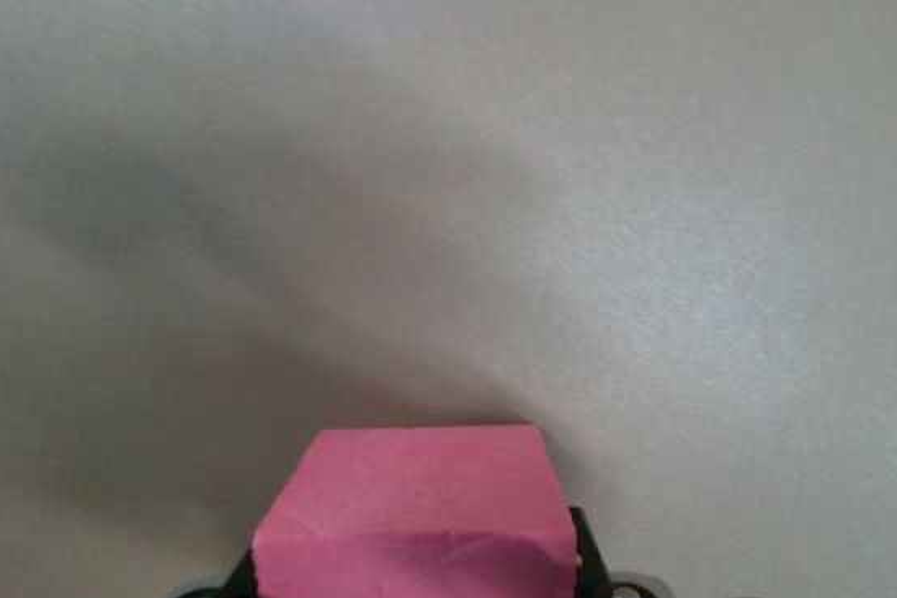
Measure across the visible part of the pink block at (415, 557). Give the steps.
Actual size ~ 5.9 cm
Edges: (254, 557), (574, 557)
Apparent size = 574 - 254 = 320 px
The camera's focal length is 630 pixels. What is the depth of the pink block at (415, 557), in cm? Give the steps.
Distance = focal length * actual size / apparent size = 630 * 5.9 / 320 = 11.6 cm
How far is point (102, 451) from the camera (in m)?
0.17
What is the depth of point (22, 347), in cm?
16.2
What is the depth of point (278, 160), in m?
0.16
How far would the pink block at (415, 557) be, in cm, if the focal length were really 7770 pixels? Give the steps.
Distance = focal length * actual size / apparent size = 7770 * 5.9 / 320 = 143.3 cm
